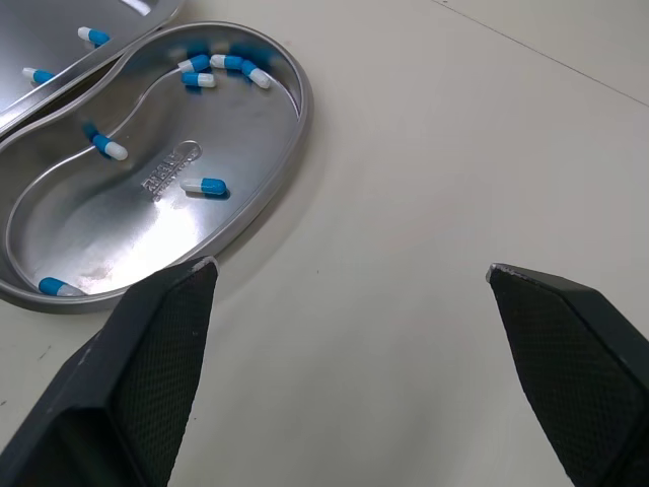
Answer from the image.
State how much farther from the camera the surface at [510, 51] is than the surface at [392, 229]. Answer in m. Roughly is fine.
0.06 m farther.
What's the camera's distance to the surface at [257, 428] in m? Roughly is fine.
About 0.14 m from the camera.
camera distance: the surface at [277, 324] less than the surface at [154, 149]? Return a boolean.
True
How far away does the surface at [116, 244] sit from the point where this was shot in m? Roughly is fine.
That's 0.19 m.
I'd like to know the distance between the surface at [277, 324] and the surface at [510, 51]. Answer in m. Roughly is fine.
The distance is about 0.23 m.
